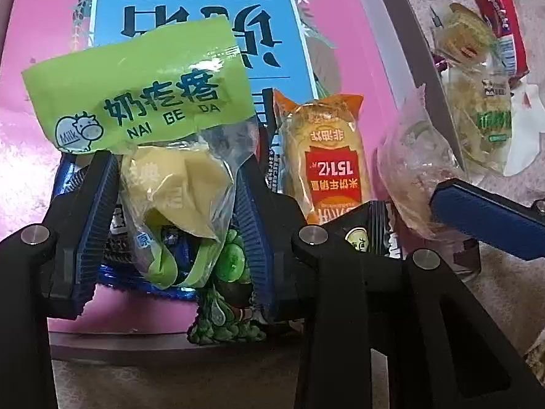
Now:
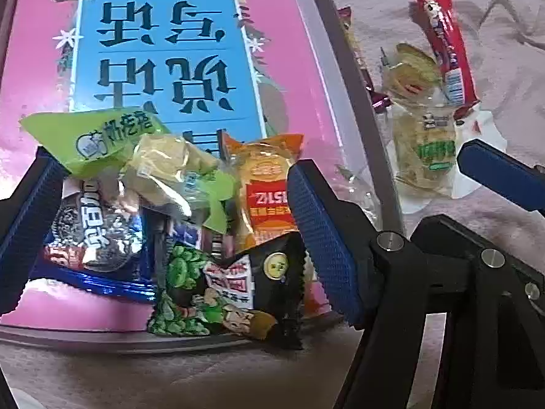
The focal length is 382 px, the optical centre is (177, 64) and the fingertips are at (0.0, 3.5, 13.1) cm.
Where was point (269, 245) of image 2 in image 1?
[337, 223]
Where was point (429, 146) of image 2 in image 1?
[488, 115]
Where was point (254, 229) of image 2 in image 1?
[316, 206]
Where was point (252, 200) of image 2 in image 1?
[313, 171]
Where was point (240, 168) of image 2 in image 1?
[297, 132]
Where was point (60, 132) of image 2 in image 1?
[77, 90]
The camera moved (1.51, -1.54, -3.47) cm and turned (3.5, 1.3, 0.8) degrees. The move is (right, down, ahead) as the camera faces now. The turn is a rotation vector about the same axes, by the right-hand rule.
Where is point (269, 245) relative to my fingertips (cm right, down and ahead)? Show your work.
Same point in image 1: (337, 223)
Lens distortion: too large to triangulate
Estimated depth: about 13.7 cm
Right of the camera: about 3.7 cm
Down from the camera: about 7.2 cm
From the fingertips = (right, down, depth) - fingertips = (3.7, 7.2, 13.7) - (0.0, 3.5, 13.1) = (3.7, 3.7, 0.6) cm
Between the fingers? no
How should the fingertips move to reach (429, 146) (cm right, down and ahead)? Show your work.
Same point in image 1: (488, 115)
Lens distortion: too large to triangulate
Estimated depth: about 19.9 cm
Right of the camera: about 15.9 cm
Down from the camera: about 5.1 cm
From the fingertips = (right, down, depth) - fingertips = (15.9, 5.1, 19.9) - (0.0, 3.5, 13.1) = (15.9, 1.6, 6.8) cm
Between the fingers? no
